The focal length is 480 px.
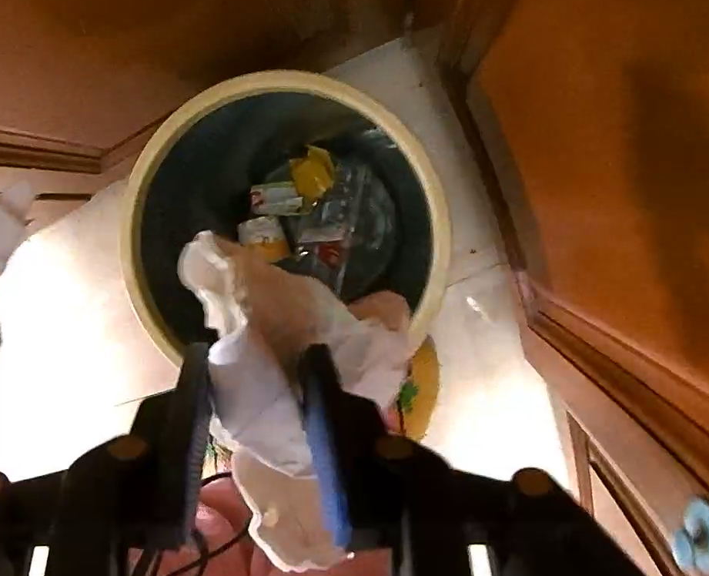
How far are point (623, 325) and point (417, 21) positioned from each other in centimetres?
32.1

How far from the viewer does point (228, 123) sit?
1.125 feet

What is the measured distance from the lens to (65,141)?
0.321 metres

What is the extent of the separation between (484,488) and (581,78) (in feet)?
0.570

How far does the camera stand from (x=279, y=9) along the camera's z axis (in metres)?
0.283

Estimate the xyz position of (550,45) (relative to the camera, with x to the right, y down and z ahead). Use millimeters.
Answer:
(98, -107, 185)

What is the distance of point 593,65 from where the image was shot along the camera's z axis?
159 mm

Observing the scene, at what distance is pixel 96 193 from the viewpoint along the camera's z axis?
1.659 feet

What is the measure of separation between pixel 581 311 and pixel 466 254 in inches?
8.17

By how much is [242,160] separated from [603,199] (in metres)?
0.324

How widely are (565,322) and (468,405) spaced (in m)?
0.220

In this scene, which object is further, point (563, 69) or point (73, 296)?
point (73, 296)

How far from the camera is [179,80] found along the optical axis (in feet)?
1.069

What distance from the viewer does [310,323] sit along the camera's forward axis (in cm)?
13.4

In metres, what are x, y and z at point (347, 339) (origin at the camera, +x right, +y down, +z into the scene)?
(-0.002, 0.015, 0.139)

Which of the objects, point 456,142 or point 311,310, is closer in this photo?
point 311,310

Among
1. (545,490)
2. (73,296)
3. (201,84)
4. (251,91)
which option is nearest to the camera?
(545,490)

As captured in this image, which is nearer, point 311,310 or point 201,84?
point 311,310

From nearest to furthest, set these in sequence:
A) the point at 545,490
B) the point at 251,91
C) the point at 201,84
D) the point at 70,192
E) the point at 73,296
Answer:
the point at 545,490
the point at 251,91
the point at 201,84
the point at 70,192
the point at 73,296

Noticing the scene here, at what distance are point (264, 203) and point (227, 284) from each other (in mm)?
364

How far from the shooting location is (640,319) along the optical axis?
0.690 ft

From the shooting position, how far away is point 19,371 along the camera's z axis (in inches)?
23.05

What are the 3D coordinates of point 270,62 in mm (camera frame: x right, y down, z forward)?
(-69, -198, 376)
